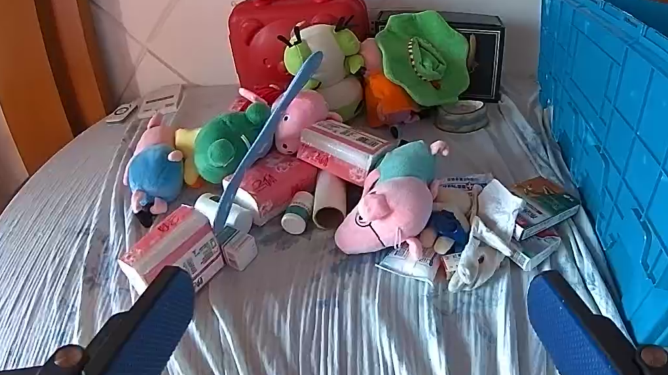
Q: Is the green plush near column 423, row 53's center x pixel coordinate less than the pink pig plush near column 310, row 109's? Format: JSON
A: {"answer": "no"}
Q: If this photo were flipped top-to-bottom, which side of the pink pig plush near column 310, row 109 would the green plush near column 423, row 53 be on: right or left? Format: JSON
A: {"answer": "right"}
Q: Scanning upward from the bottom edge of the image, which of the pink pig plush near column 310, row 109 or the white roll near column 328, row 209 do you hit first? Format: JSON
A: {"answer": "the white roll"}
